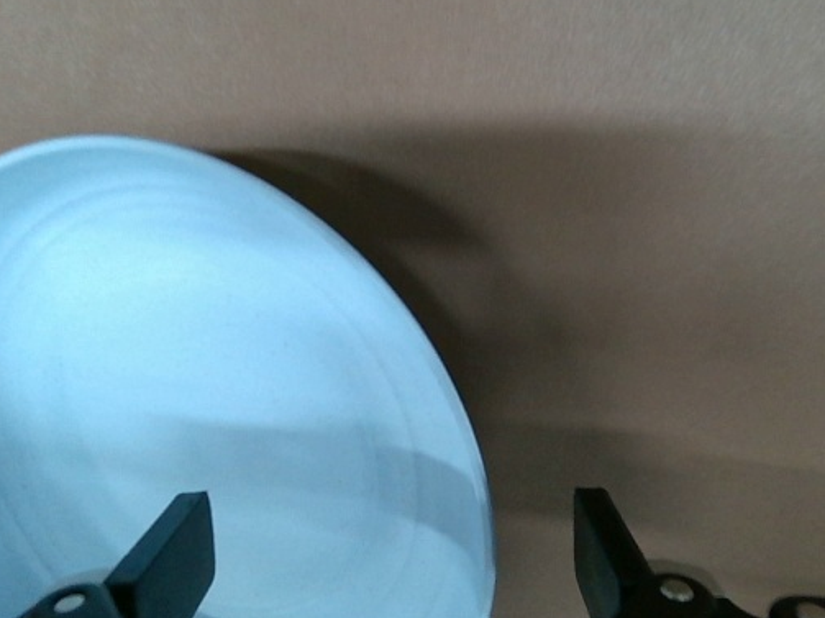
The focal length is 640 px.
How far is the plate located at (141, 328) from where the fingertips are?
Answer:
4 in
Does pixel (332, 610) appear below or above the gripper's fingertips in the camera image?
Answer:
below
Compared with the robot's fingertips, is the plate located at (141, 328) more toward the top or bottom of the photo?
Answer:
top
